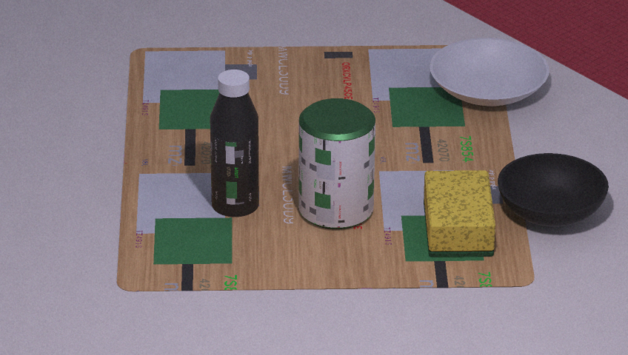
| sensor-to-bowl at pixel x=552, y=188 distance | 265 cm |
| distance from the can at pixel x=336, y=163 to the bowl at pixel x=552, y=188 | 24 cm |
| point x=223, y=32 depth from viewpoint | 291 cm |
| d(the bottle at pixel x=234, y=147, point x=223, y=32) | 37 cm |
